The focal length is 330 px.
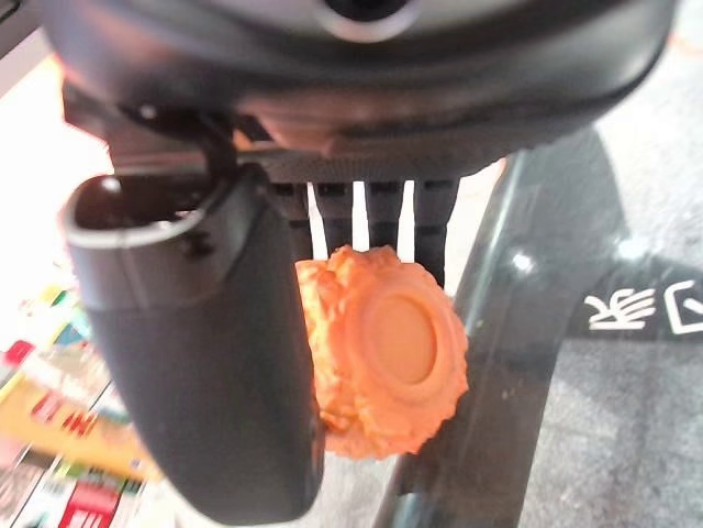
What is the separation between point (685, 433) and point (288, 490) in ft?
0.367

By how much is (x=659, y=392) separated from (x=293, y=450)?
11.5 centimetres

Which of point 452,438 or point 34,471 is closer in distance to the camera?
point 452,438

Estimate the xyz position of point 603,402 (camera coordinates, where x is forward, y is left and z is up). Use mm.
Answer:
(112, -87, -44)

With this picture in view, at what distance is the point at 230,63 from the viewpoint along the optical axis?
40mm

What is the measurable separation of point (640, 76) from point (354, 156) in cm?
4.4

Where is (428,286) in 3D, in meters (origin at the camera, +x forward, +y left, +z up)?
(0.118, -0.029, -0.004)

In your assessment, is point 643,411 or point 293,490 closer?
point 293,490

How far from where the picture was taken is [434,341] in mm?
114

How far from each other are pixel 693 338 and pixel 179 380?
0.144 m

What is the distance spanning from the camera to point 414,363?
0.109 m

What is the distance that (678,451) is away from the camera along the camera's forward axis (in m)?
0.091

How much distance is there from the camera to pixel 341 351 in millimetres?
101

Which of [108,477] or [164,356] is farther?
[108,477]

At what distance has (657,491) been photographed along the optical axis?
0.295 feet

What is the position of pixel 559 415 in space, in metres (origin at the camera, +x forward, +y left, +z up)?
(0.121, -0.078, -0.052)

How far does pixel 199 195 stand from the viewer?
0.155 ft

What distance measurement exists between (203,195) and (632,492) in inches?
5.36

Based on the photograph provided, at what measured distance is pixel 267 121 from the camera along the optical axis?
49 millimetres

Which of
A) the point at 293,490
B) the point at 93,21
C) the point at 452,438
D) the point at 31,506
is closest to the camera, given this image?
the point at 93,21

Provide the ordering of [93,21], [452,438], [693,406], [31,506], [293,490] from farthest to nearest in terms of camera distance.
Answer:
[31,506] → [452,438] → [693,406] → [293,490] → [93,21]

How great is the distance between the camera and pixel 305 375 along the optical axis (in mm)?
63

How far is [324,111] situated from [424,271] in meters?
0.083
